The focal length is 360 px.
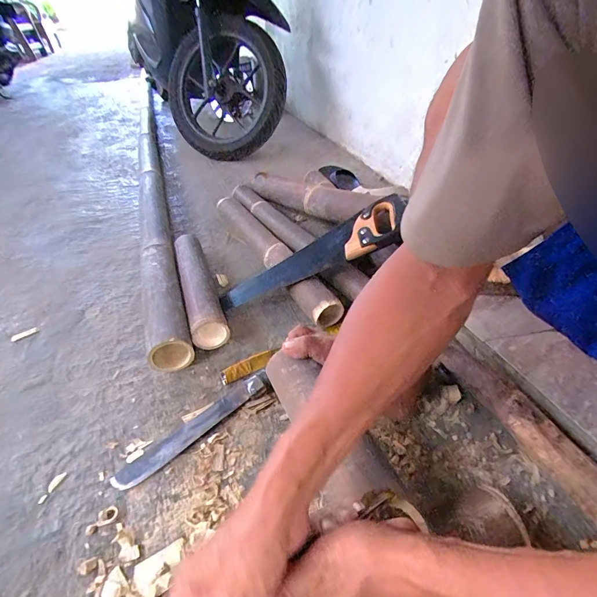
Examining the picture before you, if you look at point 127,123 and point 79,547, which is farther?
point 127,123

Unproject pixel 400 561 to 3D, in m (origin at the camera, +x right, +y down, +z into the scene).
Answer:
(0.070, 0.180, 0.249)

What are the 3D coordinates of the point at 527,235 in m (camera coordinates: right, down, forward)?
(0.164, -0.045, 0.260)

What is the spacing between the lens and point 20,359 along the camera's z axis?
672 mm

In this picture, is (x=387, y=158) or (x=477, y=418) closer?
(x=477, y=418)

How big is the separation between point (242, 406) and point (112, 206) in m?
0.87

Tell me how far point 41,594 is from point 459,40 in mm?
1224

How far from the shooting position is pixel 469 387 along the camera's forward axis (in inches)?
22.50

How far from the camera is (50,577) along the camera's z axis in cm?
41.8

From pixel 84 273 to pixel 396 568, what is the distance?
2.892 feet

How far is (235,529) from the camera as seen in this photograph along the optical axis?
26.1 cm

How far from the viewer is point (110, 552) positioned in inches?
17.03

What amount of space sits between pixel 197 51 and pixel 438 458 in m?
1.50

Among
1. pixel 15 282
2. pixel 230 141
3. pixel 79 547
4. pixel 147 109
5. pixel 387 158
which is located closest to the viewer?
pixel 79 547

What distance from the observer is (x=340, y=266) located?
0.72 m

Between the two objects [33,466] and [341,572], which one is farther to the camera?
[33,466]

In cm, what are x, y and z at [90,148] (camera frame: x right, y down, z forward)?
(-86.5, -62.4, 151.2)

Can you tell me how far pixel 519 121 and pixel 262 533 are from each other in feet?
1.05

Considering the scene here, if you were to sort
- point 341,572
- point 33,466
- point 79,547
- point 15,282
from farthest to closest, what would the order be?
point 15,282
point 33,466
point 79,547
point 341,572

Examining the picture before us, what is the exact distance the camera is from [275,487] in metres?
0.26

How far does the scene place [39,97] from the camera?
6.735 feet

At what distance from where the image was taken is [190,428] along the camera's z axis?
54.4 cm

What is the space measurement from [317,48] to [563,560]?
1622mm
